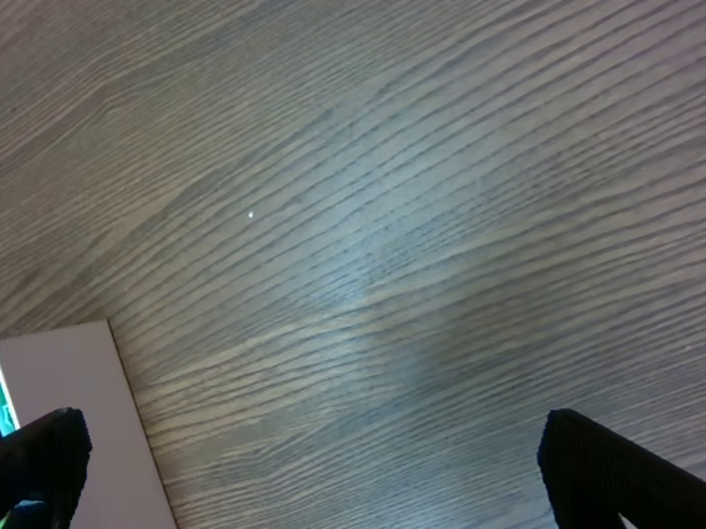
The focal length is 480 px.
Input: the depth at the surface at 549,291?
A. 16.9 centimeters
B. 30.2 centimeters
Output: B.
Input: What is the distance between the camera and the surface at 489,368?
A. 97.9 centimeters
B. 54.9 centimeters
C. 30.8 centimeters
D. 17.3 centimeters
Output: C.
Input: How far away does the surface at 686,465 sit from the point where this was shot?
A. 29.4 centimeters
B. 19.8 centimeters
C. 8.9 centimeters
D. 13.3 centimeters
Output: A.
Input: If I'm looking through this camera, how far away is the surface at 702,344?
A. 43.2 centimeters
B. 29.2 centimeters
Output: B.
